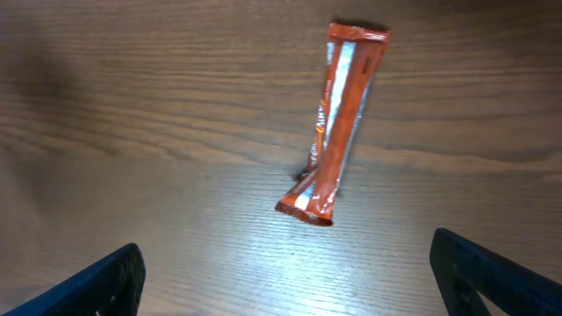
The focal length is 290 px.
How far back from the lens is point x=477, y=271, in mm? 73
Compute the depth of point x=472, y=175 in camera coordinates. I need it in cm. 24.7
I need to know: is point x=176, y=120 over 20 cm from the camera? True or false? True.
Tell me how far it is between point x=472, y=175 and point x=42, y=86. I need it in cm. 47.0
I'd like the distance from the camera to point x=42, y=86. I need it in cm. 33.5
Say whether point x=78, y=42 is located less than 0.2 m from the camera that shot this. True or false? False.
